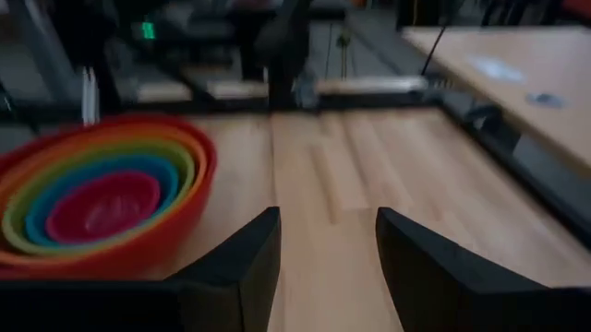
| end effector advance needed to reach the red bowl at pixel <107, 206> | 23 cm. |
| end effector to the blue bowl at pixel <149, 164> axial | 26 cm. |
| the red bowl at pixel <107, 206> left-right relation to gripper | Left. |
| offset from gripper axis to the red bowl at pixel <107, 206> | Left by 24 cm, down by 12 cm. |
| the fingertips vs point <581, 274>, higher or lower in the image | Higher. |
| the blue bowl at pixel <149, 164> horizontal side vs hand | Left. |
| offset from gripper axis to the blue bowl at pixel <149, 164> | Left by 20 cm, down by 8 cm. |
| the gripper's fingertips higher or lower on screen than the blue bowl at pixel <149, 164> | Lower. |
